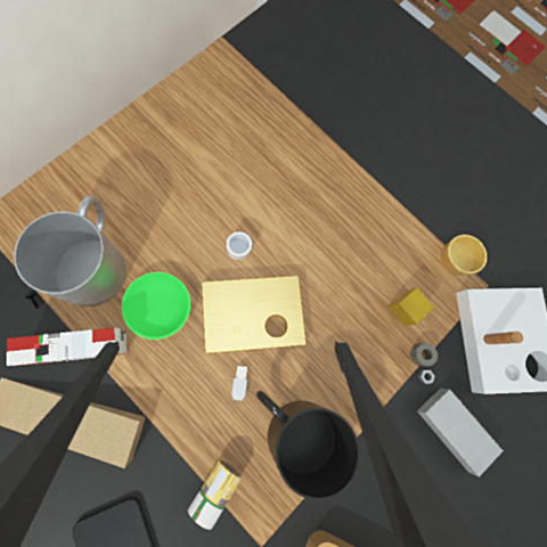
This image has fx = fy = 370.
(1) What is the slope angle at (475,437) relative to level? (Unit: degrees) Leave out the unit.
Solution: 0
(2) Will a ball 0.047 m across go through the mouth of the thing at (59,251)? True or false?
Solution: true
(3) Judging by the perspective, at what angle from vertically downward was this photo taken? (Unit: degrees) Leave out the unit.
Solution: 15
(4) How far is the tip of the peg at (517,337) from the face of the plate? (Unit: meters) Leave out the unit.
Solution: 0.049
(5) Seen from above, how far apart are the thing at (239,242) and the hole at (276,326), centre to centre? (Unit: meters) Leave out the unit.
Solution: 0.116
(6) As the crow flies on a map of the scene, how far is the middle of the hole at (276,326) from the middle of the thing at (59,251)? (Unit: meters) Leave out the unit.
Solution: 0.250
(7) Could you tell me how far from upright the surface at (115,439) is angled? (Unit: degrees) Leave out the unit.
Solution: 79
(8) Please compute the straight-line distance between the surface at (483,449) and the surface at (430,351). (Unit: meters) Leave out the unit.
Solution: 0.127
